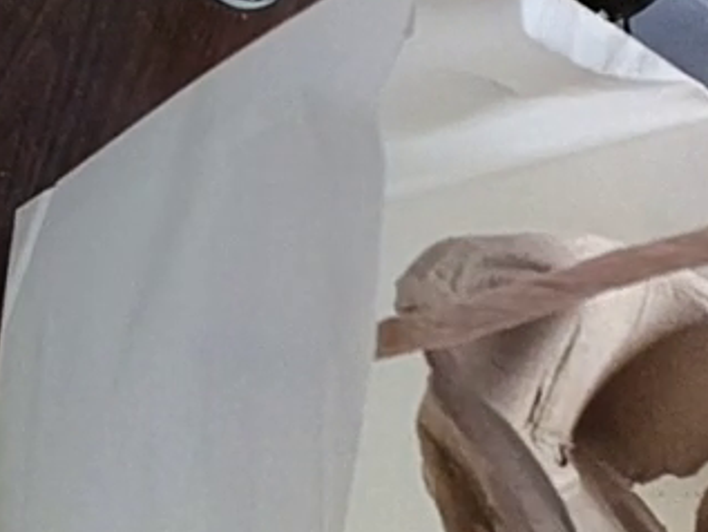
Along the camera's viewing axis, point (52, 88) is 39.7 cm out.
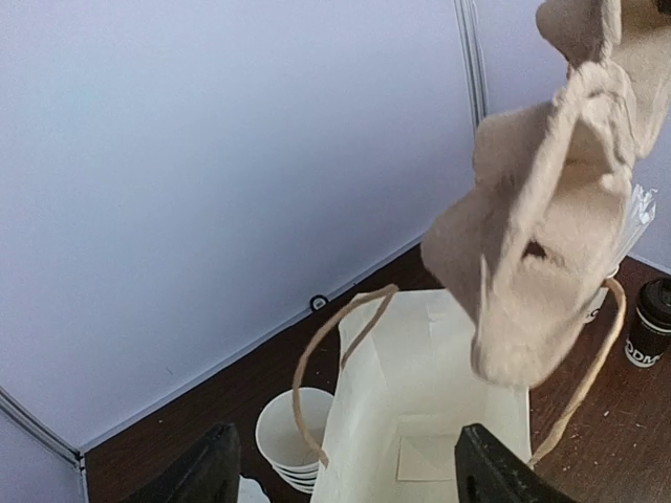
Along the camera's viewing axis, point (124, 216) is 46.4 cm out.
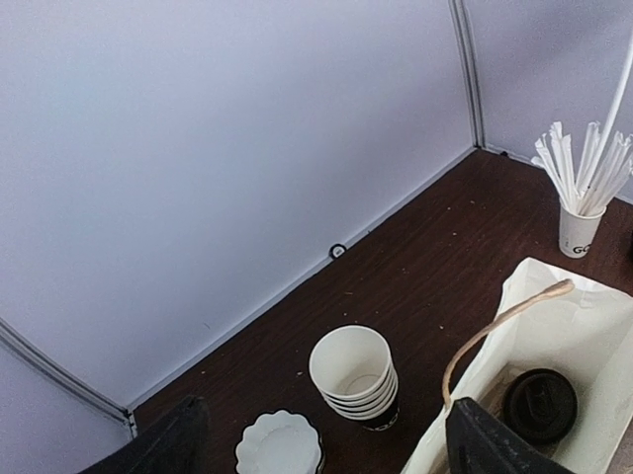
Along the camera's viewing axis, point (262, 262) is 66.7 cm out.
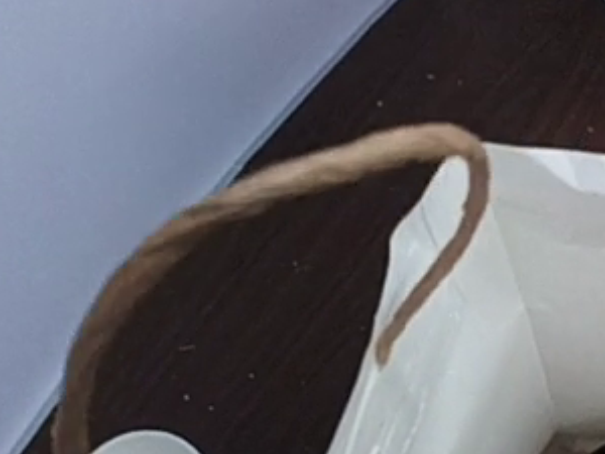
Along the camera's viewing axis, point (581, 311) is 21.8 cm out.
